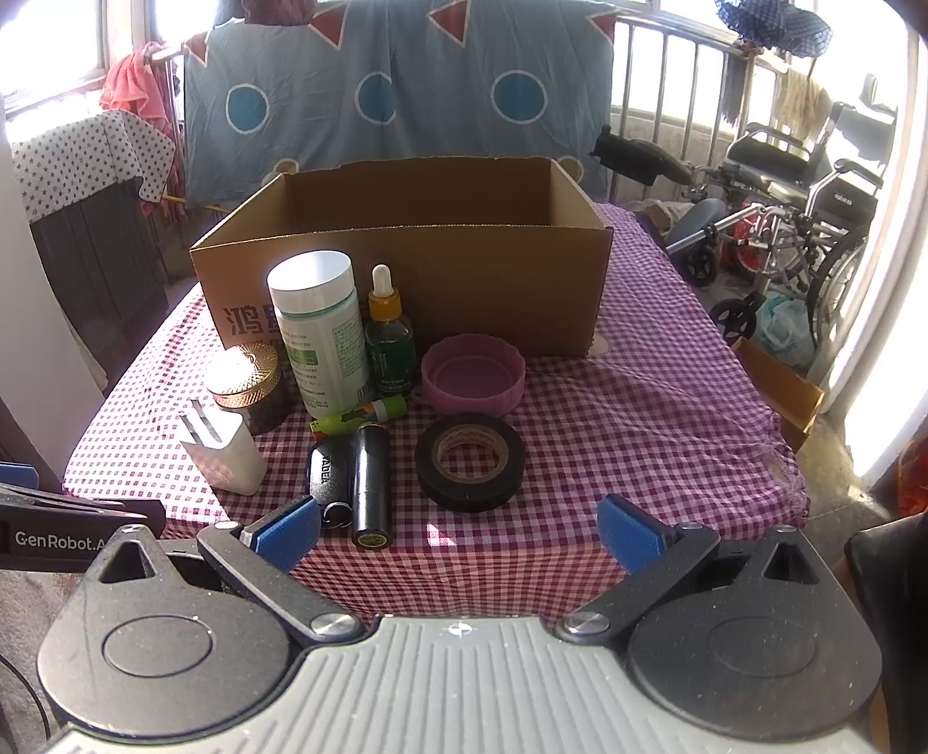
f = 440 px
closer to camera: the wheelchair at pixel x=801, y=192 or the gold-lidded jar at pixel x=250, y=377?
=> the gold-lidded jar
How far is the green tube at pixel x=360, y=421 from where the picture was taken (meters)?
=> 0.266 m
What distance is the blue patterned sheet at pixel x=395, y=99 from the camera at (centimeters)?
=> 127.5 cm
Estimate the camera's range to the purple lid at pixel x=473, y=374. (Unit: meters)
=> 0.306 m
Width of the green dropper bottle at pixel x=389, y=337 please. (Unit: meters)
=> 0.029 m
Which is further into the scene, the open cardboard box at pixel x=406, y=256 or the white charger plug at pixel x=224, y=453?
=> the open cardboard box
